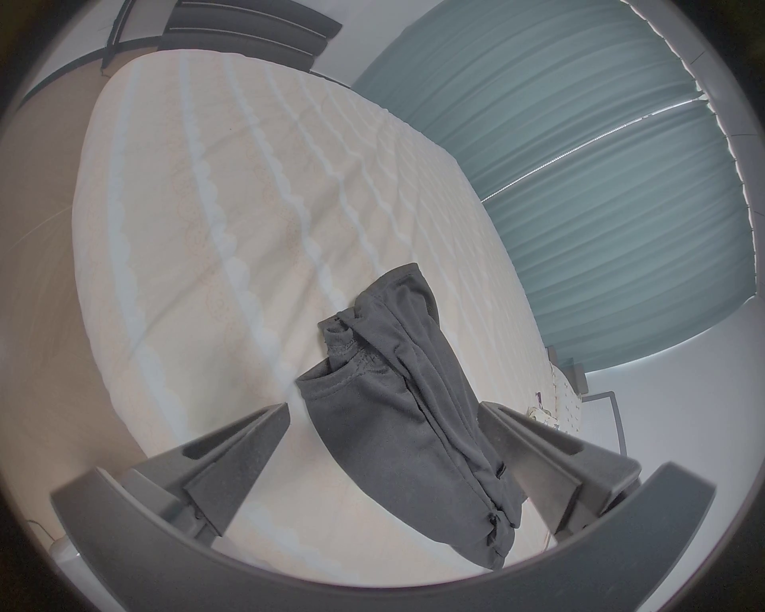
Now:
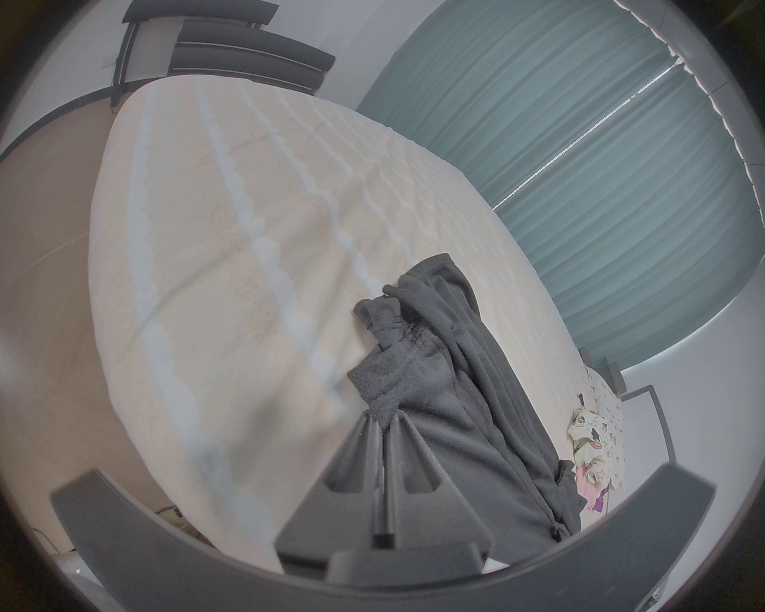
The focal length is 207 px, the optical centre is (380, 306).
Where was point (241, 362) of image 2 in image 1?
[219, 375]
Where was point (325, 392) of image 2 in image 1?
[286, 396]
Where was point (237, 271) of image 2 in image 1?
[212, 294]
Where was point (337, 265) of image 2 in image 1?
[302, 281]
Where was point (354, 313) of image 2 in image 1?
[316, 327]
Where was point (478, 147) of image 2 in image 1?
[477, 136]
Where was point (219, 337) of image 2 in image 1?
[200, 355]
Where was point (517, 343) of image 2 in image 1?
[476, 346]
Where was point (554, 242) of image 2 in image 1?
[538, 242]
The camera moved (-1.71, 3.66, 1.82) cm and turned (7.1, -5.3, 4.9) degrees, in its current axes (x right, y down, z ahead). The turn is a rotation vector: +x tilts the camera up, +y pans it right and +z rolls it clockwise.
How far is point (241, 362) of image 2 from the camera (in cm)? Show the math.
In image 1: (219, 375)
Lens distortion: too large to triangulate
Depth by eye ≈ 8.9 cm
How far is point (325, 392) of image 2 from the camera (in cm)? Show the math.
In image 1: (286, 396)
Lens distortion: too large to triangulate
Depth by eye ≈ 10.7 cm
